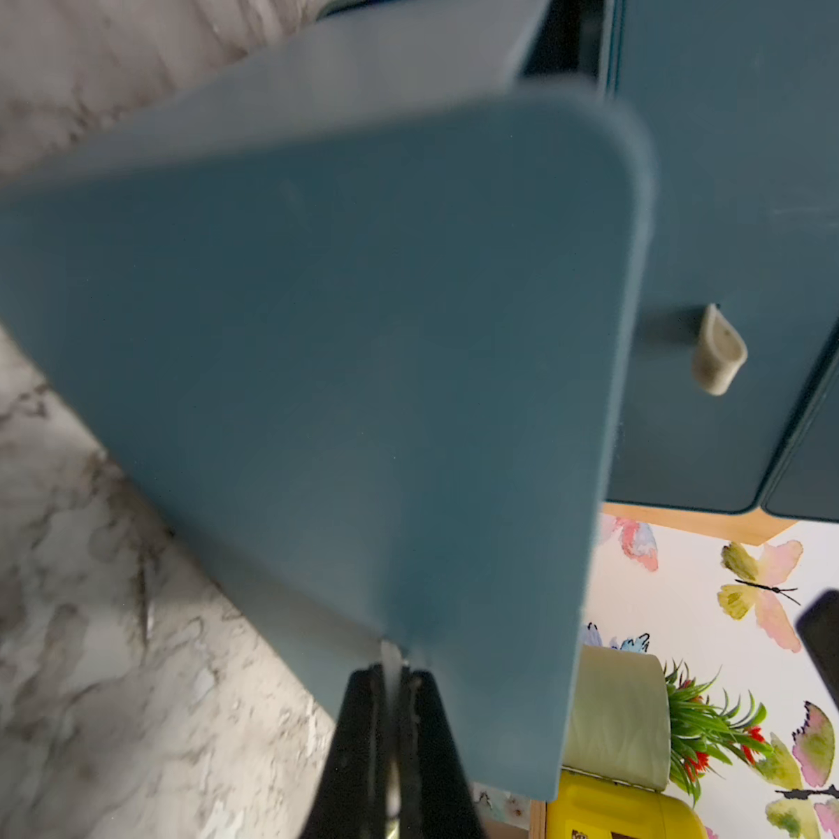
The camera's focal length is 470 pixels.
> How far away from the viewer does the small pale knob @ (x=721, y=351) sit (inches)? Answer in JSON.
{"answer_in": 5.6}
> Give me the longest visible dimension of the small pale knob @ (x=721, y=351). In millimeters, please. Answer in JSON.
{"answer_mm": 22}
